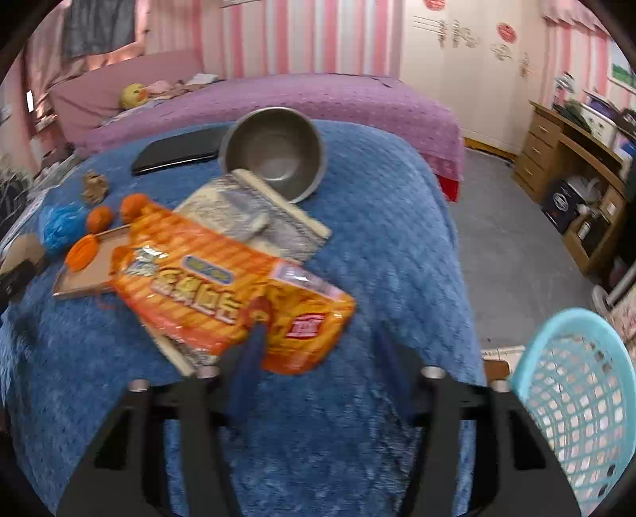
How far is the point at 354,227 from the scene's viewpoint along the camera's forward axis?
0.561 ft

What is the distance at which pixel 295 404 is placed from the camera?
96 mm

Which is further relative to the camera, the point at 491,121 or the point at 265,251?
the point at 491,121

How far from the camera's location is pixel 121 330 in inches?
4.59

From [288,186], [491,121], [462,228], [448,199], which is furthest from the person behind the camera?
[491,121]

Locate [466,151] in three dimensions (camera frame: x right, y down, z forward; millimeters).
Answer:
(1362, -1010, 1801)

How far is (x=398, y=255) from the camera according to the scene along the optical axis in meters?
0.155

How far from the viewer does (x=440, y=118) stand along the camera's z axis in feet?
2.316

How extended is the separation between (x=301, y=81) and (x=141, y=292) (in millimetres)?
1441

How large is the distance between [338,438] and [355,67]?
2.930m

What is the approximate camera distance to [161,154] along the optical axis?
27.6 centimetres

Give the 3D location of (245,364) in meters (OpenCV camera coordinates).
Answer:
(-0.026, 0.037, 0.080)

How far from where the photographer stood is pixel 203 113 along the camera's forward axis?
783mm

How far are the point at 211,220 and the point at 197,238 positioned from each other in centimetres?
2.2

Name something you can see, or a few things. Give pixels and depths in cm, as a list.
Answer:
- grey printed wrapper (254, 215): 15.3 cm

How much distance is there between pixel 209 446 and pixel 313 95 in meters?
0.978

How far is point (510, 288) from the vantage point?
758mm

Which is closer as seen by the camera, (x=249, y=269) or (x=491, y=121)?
(x=249, y=269)
